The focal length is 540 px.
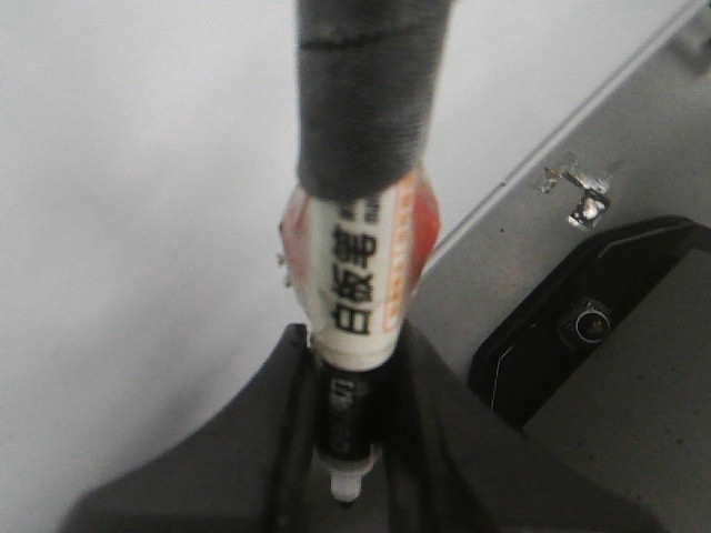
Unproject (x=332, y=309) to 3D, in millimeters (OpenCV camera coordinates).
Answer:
(-4, 12, 96)

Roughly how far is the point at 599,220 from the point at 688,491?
59.1 cm

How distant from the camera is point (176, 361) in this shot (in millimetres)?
282

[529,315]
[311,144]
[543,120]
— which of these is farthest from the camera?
[529,315]

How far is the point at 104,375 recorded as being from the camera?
0.26 metres

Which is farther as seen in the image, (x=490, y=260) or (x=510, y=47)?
(x=490, y=260)

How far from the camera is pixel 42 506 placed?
0.28 m

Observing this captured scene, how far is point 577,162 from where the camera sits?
1061 millimetres

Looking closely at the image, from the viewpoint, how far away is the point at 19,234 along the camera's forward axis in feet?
0.64

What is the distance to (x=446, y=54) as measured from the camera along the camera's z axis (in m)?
0.27

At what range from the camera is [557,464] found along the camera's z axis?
7.1 cm

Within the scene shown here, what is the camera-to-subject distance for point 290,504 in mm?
72

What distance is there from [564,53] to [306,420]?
0.978 ft

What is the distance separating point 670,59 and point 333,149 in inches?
47.39

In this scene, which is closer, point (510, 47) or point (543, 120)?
point (510, 47)

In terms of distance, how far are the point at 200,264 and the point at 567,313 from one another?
77.4 centimetres

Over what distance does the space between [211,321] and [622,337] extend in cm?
71.8

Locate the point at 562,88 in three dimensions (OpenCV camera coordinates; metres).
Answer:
(0.129, -0.096, 0.344)

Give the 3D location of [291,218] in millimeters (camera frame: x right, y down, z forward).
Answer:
(-12, -4, 97)

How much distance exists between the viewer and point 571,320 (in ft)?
2.87

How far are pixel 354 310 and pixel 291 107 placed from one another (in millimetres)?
158

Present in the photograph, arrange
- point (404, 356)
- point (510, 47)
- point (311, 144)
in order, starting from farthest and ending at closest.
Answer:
point (510, 47)
point (404, 356)
point (311, 144)

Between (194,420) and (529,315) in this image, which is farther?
(529,315)
